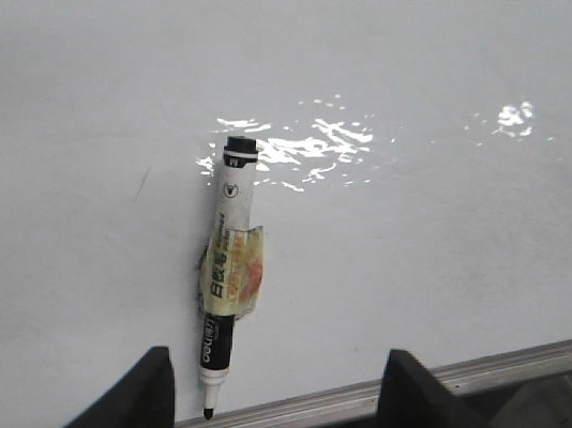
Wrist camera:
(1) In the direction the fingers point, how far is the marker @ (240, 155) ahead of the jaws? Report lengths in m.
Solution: approximately 0.118m
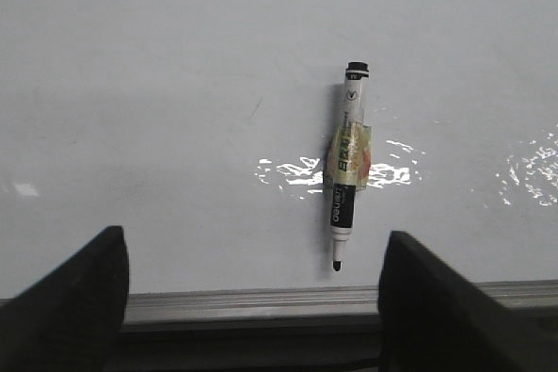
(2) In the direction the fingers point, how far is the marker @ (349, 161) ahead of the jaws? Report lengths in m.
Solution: approximately 0.174m
